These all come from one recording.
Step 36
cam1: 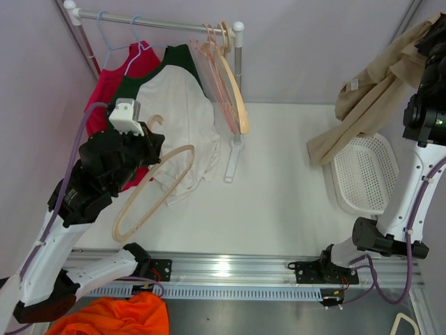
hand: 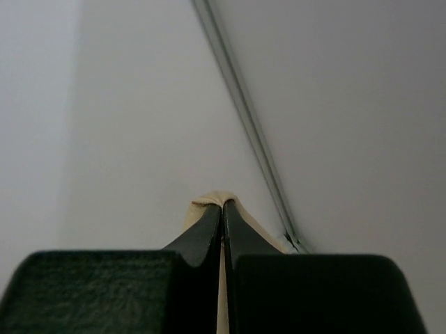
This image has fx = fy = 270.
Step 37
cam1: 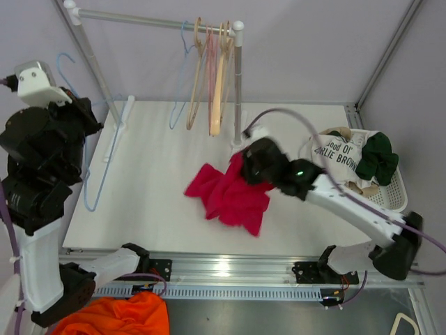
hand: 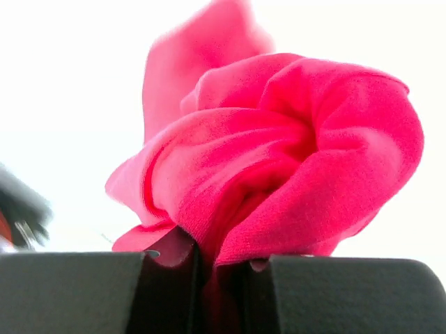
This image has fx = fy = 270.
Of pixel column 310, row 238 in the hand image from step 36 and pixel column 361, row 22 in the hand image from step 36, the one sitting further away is pixel column 310, row 238 in the hand image from step 36.
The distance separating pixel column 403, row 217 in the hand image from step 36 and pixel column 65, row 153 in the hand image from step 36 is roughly 55 cm.
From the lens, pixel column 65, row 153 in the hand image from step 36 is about 50 cm away.
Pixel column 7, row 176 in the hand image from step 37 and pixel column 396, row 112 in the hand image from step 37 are 54 cm apart.
